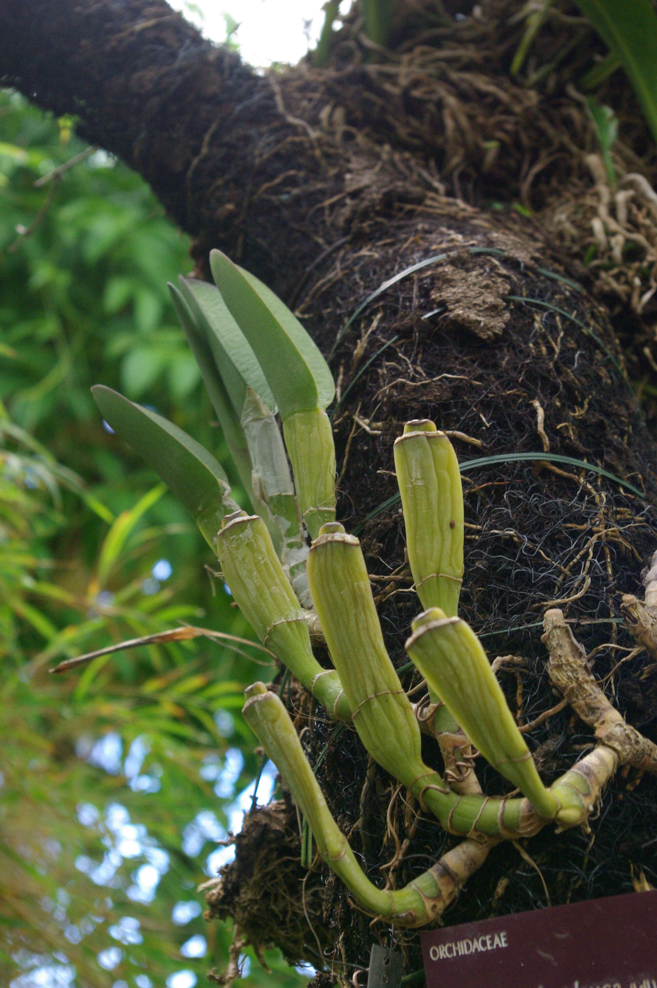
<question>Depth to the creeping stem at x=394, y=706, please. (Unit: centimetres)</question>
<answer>That's 37.4 cm.</answer>
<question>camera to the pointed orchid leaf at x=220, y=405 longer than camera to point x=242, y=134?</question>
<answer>no</answer>
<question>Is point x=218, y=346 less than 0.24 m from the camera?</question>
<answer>no</answer>
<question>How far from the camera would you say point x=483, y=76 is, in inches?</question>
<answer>Close to 30.2 in.</answer>
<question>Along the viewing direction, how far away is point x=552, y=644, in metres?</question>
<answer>I'd estimate 0.405 m.</answer>
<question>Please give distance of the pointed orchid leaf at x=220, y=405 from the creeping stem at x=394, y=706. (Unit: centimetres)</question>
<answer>22.1 cm or so.</answer>
